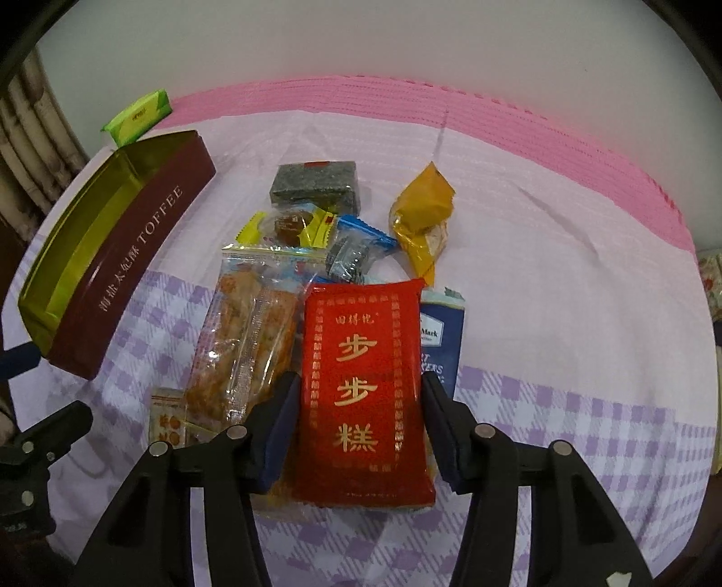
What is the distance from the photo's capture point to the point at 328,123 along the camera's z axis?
24.1cm

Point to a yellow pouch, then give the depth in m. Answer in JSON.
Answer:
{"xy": [424, 217], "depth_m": 0.146}

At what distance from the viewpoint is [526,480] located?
2.35 inches

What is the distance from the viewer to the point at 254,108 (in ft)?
0.90

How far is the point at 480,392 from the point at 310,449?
0.09m

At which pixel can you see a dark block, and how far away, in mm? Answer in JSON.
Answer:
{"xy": [316, 185], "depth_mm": 169}

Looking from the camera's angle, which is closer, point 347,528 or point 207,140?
point 347,528

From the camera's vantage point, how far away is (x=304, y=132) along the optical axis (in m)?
0.24

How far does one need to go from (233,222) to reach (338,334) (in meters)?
0.13

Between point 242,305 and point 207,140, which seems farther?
point 207,140

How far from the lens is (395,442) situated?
9.6 cm

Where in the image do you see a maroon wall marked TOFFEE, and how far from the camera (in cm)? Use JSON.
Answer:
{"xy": [136, 271], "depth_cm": 16.8}

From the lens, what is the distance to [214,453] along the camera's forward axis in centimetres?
6.4

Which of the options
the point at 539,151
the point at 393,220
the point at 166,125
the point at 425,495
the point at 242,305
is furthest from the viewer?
the point at 166,125

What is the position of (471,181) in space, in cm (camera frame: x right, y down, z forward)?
(9.2, -10.3, 20.1)

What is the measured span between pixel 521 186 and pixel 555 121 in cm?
21.7

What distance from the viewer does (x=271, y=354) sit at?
0.375 feet

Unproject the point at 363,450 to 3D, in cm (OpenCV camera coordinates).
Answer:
(0.1, 5.5, 9.6)

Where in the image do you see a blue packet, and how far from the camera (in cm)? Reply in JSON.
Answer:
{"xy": [445, 334], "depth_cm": 13.6}

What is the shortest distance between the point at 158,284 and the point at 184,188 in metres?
0.09

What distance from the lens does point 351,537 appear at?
0.340 ft
